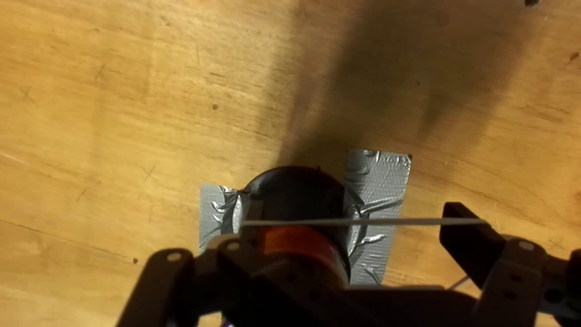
- the bottle @ (299, 243) depth from viewpoint (metres): 0.195
- far object the point at (340, 264) vs the point at (266, 192): point at (266, 192)
- distance camera to the point at (391, 195) (metres): 0.265
- more remote of the point at (184, 183) and the point at (332, 25): point at (184, 183)
- nearer of the point at (37, 273) and the point at (468, 63): point at (468, 63)
